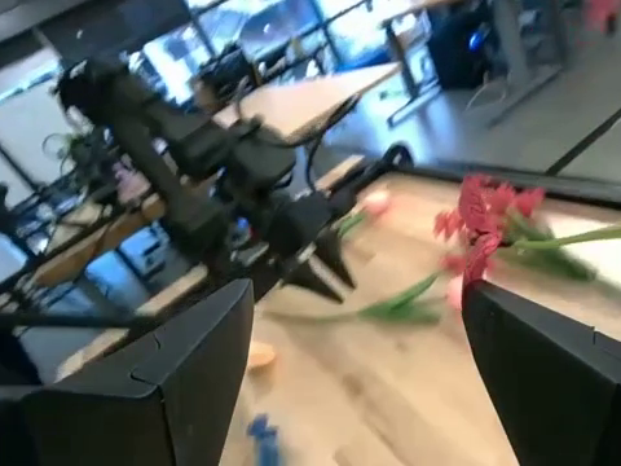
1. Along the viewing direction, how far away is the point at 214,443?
around 8.0 centimeters
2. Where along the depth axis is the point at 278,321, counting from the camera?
around 60.4 centimeters
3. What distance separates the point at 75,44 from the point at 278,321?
around 475.5 centimeters
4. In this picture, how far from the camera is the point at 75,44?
around 425.3 centimeters
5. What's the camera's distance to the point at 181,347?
around 7.0 centimeters
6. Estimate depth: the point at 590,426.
around 6.2 centimeters
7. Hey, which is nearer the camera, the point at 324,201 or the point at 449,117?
the point at 324,201
